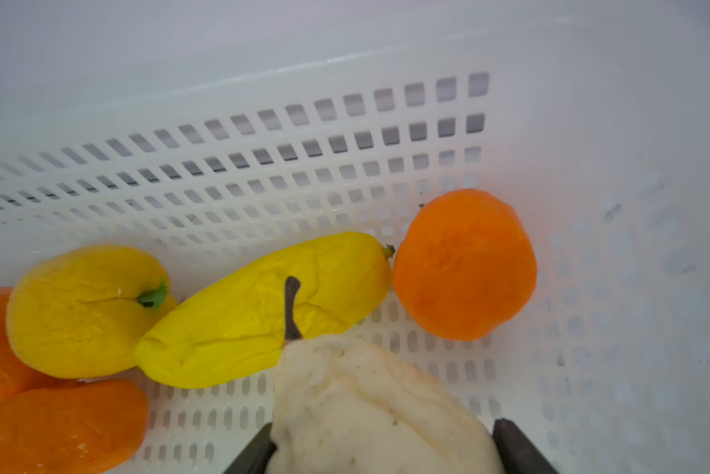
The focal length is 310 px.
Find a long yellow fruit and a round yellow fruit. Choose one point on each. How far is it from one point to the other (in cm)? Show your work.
Long yellow fruit: at (263, 319), depth ≈ 13.0 cm
Round yellow fruit: at (84, 310), depth ≈ 13.3 cm
Difference in the image plane ≈ 7.9 cm
Depth difference = 13.3 - 13.0 = 0.3 cm
Total distance = sqrt(difference in the image plane^2 + depth difference^2) = sqrt(7.9^2 + 0.3^2) = 7.9 cm
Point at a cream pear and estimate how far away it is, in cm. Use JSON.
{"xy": [370, 376], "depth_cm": 8.2}
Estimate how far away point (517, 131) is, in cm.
11.2
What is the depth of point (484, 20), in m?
0.09
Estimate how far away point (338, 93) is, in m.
0.10
